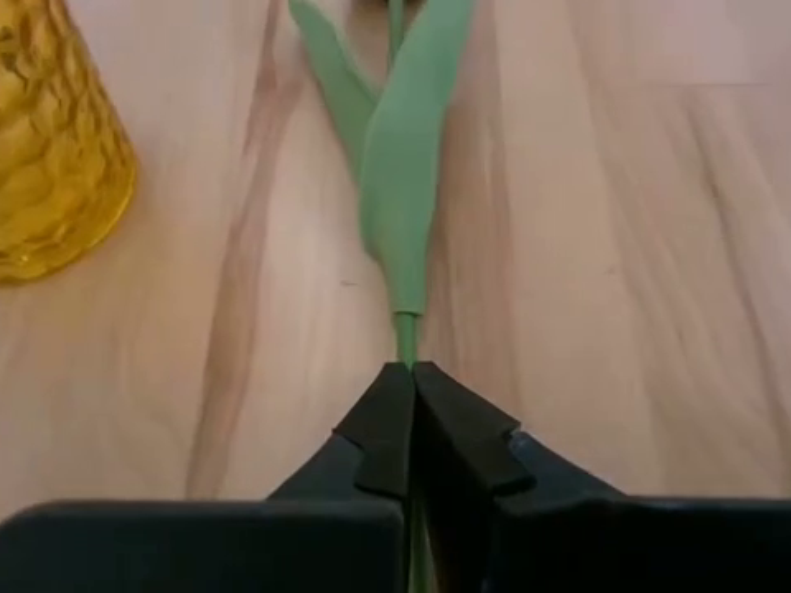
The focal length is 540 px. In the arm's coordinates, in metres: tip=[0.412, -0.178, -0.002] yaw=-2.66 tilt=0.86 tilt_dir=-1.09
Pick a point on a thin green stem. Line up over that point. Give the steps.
Thin green stem: at (404, 336)
Where the gripper would land: (404, 396)
Gap right in the image ≈ 0.001 m
Gap up in the image ≈ 0.012 m
Image right, in the arm's axes = (cos(yaw), sin(yaw)) = (cos(-2.66), sin(-2.66)) = (-0.886, -0.463)
Image up, in the arm's axes = (-sin(yaw), cos(yaw)) = (0.463, -0.886)
Move = gap right × image right + gap up × image up = 0.001 × (-0.886, -0.463) + 0.012 × (0.463, -0.886) = (0.005, -0.011) m
Target = tip + move = (0.412, -0.178) + (0.005, -0.011) = (0.417, -0.189) m
Length of the move = √(0.005² + (-0.011)²) = 0.012 m
Lined up already (within 0.02 m)? 0.012 < 0.02, so yes
